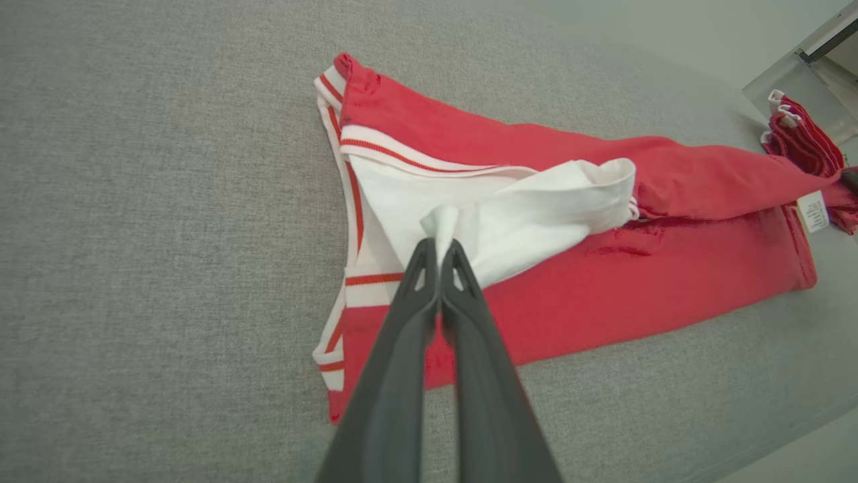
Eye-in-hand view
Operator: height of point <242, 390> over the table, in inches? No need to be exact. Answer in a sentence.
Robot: Its height is 0 inches.
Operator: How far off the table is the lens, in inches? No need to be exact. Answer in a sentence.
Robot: The camera is at 6 inches.
